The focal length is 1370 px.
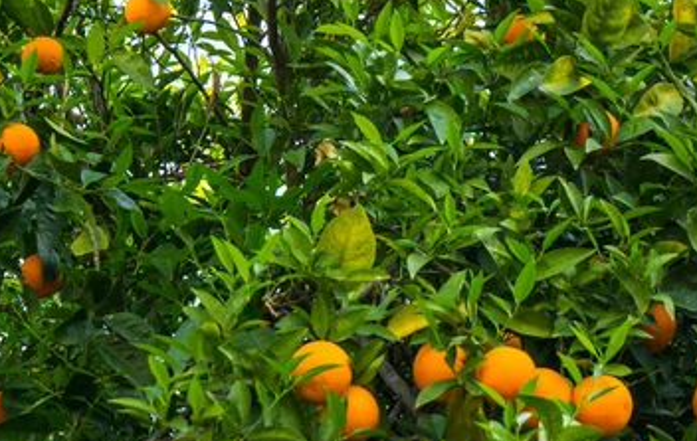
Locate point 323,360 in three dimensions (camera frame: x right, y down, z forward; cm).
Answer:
(-4, 21, 204)

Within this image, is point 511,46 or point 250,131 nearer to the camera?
point 511,46

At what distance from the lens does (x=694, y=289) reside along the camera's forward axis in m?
2.32

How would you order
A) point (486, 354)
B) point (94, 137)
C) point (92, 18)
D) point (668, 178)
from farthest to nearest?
point (92, 18) > point (94, 137) > point (668, 178) > point (486, 354)

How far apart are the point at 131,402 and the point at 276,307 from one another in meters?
0.42

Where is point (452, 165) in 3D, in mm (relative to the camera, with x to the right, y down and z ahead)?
(190, -102, 2508)

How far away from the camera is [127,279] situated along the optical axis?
2915 mm

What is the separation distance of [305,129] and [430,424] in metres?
1.11

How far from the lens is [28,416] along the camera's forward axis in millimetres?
2732

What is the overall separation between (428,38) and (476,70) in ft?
0.81

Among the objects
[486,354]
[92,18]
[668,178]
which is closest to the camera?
[486,354]

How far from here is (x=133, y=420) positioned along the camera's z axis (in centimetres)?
289

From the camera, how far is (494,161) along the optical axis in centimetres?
288

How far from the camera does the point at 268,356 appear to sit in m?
2.05

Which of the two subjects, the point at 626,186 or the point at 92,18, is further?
the point at 92,18

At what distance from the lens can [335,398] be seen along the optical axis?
202cm

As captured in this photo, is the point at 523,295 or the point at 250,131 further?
the point at 250,131

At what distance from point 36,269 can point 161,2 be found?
24.8 inches

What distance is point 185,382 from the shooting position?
2.06 m

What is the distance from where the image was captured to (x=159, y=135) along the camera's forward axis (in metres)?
3.41

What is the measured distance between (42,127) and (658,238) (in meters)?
1.22

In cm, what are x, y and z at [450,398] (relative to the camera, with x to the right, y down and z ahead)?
(16, 28, 213)

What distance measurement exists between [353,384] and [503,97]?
0.86 meters
